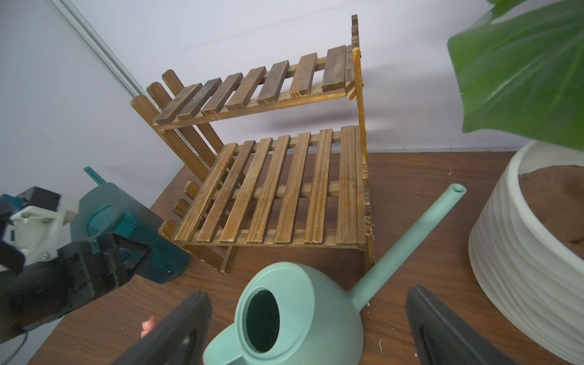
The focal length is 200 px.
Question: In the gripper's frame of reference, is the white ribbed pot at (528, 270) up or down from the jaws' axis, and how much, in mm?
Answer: Down: 70 mm

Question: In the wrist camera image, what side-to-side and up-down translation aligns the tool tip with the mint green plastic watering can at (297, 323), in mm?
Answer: Left: 3 mm / down: 99 mm

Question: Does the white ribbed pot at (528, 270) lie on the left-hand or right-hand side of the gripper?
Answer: Right

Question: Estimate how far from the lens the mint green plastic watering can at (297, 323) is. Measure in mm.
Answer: 184 mm

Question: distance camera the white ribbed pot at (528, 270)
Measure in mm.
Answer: 196 mm

